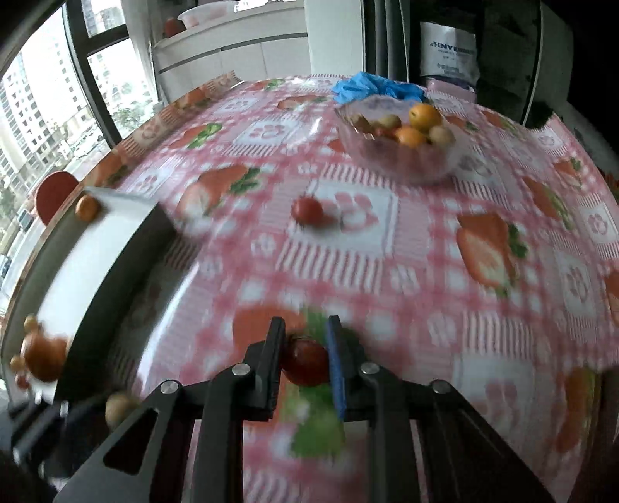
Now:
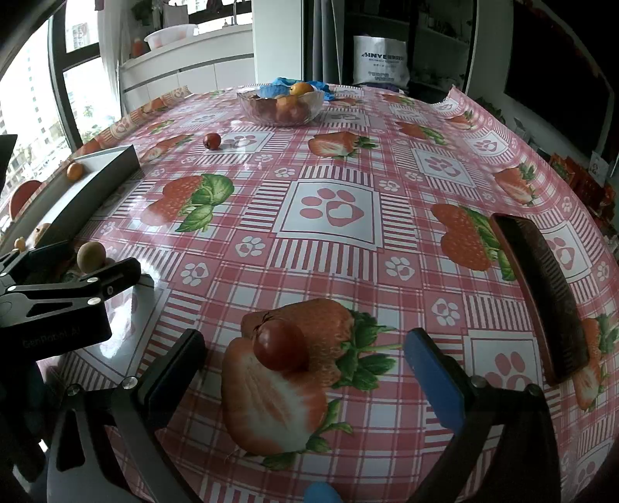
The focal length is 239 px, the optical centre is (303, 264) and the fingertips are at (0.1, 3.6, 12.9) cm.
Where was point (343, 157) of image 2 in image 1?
[507, 292]
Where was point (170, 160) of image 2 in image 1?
[230, 236]
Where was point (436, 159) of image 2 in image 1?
[573, 271]
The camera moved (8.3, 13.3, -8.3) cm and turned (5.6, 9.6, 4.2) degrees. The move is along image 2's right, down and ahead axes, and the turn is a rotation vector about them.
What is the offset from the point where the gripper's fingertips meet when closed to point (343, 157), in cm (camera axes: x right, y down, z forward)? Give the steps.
In image 1: (507, 292)
Lens distortion: too large to triangulate
Depth by eye ≈ 22.9 cm
Right of the camera ≈ 4.2 cm
Down from the camera ≈ -11.2 cm
From the fingertips = (right, down, depth) - fingertips = (4.2, -11.2, 22.9) - (0.1, 3.6, 12.9) = (4.1, -14.8, 10.0) cm
Would closing now pinch that exact spot? no
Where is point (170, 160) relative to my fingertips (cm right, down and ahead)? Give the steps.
In image 1: (230, 236)
Lens distortion: too large to triangulate
Depth by eye ≈ 24.7 cm
Right of the camera ≈ -16.8 cm
Down from the camera ≈ -13.2 cm
From the fingertips = (right, down, depth) - fingertips = (-16.8, -13.2, 24.7) - (0.1, 3.6, 12.9) = (-16.9, -16.8, 11.8) cm
Would closing now pinch that exact spot? no
